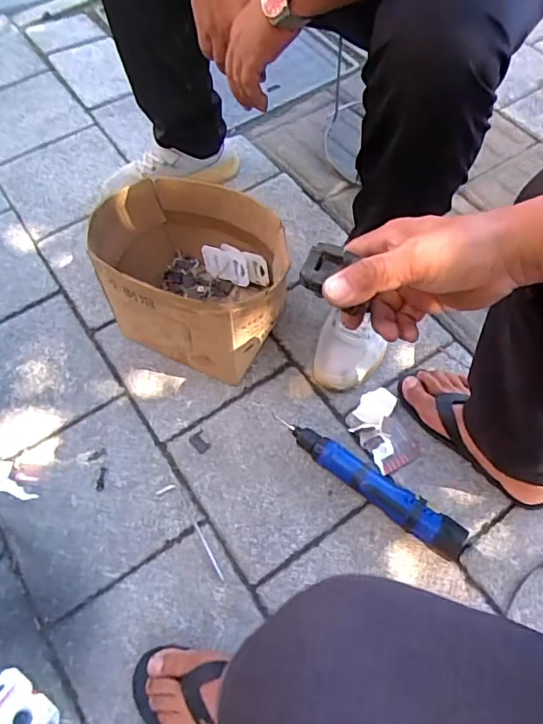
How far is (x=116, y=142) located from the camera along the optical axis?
3.745 feet

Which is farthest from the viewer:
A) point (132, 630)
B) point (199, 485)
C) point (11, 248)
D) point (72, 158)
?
point (72, 158)

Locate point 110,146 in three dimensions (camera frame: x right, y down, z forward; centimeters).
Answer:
(-34.2, -45.7, 113.5)

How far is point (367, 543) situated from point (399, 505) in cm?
7.4

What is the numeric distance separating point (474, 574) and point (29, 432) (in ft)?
2.241

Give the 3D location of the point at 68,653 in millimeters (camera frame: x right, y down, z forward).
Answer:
(-260, 374, 694)

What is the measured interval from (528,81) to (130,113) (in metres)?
0.907

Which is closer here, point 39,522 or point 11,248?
point 39,522

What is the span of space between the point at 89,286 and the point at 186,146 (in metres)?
0.312

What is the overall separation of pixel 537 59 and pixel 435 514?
3.700 feet

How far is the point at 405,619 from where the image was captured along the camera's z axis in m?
0.260

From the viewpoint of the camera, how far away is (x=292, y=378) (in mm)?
878

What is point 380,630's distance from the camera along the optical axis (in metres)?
0.246

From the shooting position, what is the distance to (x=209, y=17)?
25.76 inches

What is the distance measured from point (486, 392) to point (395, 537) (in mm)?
263

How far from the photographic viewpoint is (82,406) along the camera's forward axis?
2.821 feet

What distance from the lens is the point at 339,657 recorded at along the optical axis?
24.0cm

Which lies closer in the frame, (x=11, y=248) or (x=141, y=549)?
(x=141, y=549)

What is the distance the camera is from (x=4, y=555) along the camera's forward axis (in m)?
0.750

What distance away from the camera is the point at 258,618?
0.714 meters

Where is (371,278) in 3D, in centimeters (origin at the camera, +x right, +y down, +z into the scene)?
(6.9, -5.8, 37.0)

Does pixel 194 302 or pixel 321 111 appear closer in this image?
pixel 194 302

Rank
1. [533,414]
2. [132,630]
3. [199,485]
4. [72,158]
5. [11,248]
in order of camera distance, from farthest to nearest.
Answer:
[72,158]
[11,248]
[199,485]
[132,630]
[533,414]
